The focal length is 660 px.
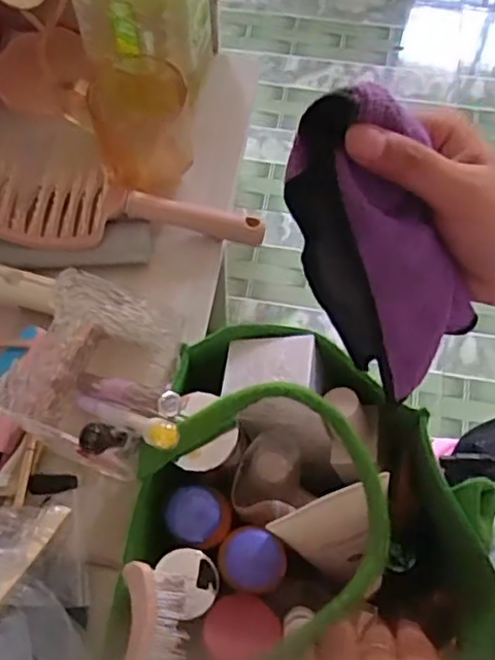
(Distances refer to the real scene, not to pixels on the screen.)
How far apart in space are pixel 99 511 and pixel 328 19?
1.408 meters

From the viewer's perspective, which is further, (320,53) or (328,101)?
(320,53)

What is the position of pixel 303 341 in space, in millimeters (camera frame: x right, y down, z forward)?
(35, 7, 420)

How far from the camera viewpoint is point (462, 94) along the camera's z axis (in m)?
1.443

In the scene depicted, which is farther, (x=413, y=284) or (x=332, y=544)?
(x=332, y=544)

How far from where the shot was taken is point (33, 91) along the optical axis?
23.88 inches

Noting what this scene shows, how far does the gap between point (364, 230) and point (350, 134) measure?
4.0cm

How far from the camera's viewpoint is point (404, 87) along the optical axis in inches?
57.50

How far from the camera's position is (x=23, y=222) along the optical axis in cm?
50.7

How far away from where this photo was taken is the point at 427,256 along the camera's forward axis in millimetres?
302

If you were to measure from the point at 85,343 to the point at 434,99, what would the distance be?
1218 mm

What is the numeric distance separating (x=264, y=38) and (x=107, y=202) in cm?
113.5

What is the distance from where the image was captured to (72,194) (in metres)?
0.512

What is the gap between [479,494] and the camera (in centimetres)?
39.4

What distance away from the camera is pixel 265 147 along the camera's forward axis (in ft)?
4.476

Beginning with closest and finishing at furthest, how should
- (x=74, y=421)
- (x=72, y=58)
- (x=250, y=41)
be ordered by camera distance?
(x=74, y=421) < (x=72, y=58) < (x=250, y=41)

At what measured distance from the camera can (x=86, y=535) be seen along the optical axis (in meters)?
0.423

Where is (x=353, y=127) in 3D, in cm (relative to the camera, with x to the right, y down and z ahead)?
(4.3, -8.2, 27.4)

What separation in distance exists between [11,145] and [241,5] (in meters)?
1.176

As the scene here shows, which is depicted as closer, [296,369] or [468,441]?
[296,369]

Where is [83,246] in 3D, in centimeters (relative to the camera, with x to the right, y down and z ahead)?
(-12.8, -6.5, 51.4)

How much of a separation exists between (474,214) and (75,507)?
0.300 metres

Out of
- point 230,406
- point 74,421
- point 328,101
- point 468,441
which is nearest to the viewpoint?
point 328,101
